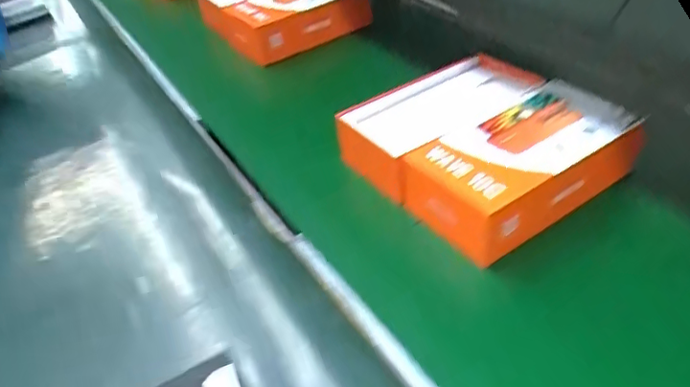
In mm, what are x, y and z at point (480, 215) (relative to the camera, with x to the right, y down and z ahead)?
(99, 16, 414)

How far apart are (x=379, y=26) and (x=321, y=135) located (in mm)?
335

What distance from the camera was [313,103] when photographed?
103.7cm

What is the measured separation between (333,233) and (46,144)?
0.420 meters

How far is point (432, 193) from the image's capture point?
0.445 m

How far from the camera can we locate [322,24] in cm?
78.9

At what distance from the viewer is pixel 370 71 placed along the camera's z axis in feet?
3.265

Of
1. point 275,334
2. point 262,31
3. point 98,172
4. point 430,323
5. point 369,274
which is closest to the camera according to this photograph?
point 275,334

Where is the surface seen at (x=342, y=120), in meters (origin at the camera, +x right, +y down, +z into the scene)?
(-0.002, -0.069, 0.533)

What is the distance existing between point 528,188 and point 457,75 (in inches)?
8.67

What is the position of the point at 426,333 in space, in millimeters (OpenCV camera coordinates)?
(86, 148, 595)

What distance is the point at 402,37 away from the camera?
3.083ft

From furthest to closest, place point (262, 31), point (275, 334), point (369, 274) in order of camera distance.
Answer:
point (262, 31), point (369, 274), point (275, 334)

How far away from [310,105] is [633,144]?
657 millimetres

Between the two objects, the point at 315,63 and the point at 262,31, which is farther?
the point at 315,63

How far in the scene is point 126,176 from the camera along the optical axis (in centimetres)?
67.2

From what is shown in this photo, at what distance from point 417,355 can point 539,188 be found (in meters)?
0.263

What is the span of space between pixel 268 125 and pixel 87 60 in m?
0.334

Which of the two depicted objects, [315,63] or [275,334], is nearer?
[275,334]

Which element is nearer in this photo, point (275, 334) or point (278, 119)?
point (275, 334)

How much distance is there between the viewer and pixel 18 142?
2.298 ft

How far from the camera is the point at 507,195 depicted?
1.382ft

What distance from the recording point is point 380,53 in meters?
0.958
